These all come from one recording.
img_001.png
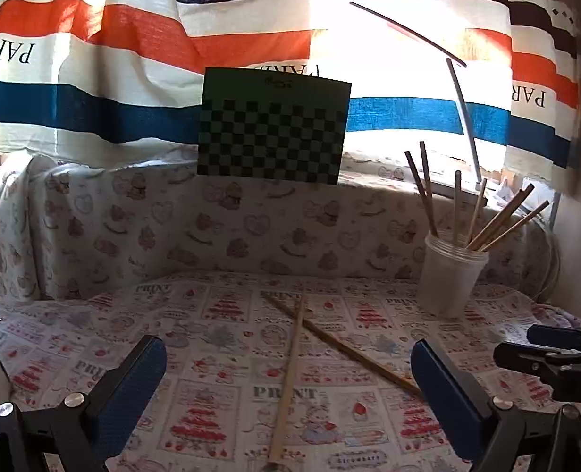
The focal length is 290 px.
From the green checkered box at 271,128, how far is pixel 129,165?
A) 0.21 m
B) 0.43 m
A
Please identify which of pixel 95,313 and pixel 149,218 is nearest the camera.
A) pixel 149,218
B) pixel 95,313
B
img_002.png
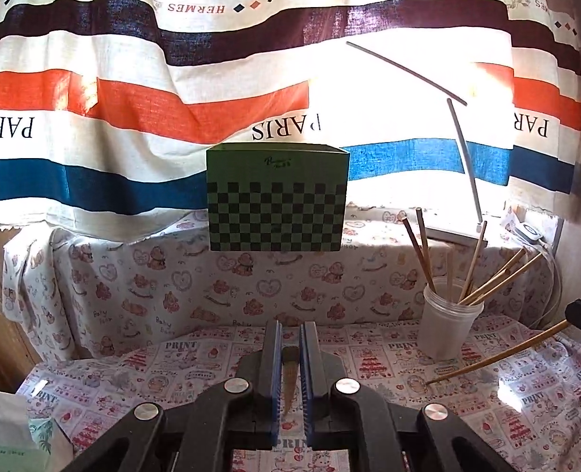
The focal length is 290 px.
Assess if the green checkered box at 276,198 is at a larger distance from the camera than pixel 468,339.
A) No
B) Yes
A
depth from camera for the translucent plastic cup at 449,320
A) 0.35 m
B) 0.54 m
A
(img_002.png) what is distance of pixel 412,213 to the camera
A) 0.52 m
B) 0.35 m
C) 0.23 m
A
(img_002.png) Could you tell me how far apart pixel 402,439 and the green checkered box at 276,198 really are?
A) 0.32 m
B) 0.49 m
A
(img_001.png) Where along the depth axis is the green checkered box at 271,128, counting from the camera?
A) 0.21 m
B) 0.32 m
B
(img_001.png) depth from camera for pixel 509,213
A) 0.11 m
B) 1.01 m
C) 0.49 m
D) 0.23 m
D
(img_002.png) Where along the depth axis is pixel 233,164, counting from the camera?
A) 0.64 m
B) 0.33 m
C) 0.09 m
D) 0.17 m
B
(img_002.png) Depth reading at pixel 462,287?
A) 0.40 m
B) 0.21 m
A
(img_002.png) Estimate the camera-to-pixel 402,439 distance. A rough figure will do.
0.06 m
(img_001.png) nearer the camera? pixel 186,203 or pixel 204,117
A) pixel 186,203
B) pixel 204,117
B
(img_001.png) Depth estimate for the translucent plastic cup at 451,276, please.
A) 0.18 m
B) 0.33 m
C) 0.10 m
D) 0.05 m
B
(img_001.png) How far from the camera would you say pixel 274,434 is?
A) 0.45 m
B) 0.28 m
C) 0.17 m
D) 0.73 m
C
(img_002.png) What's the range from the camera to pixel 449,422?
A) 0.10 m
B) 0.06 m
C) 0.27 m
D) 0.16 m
B
